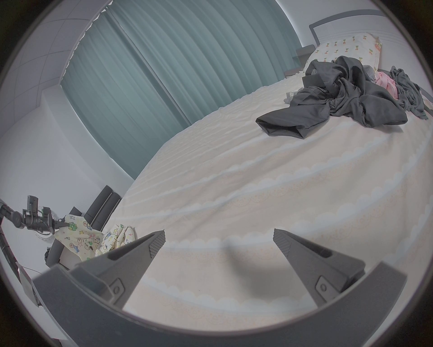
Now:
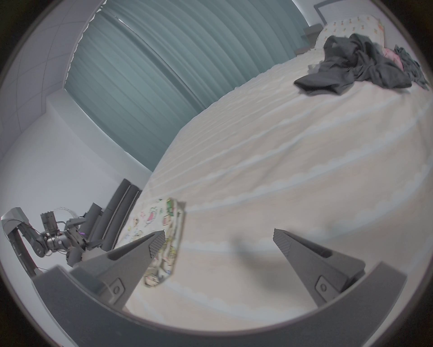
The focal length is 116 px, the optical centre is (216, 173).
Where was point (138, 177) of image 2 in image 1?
[120, 185]
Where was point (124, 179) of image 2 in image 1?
[107, 186]
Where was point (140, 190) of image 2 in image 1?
[120, 198]
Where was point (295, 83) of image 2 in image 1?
[257, 120]
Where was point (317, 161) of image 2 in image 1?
[237, 230]
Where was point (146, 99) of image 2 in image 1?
[135, 109]
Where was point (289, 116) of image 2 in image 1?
[241, 161]
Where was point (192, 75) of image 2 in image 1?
[181, 90]
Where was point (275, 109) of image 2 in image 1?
[234, 149]
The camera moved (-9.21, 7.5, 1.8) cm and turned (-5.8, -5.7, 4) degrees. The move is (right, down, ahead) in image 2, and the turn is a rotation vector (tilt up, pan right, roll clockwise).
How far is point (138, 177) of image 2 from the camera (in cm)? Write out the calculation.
In image 1: (120, 185)
Lens distortion: too large to triangulate
Depth by eye ≈ 196.3 cm
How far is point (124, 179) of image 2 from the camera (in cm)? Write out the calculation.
In image 1: (107, 186)
Lens distortion: too large to triangulate
Depth by eye ≈ 172.9 cm
